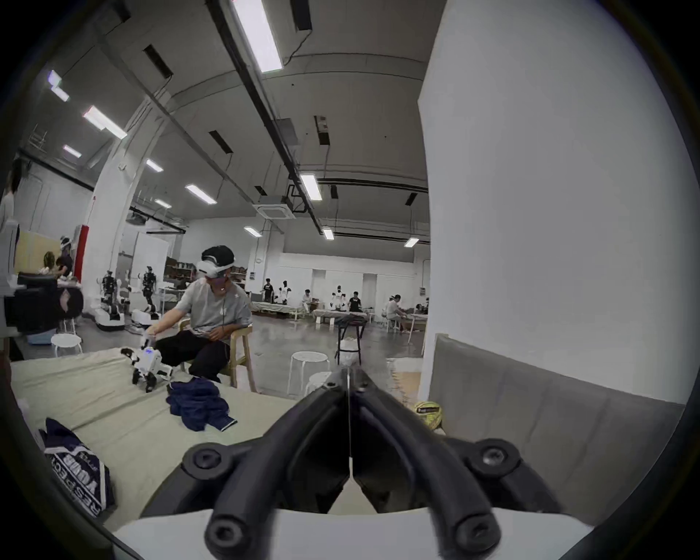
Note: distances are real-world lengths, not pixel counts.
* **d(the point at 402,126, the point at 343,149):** 195 cm.
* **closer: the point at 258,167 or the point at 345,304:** The point at 258,167.
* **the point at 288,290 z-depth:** 842 cm.
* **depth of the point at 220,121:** 382 cm.
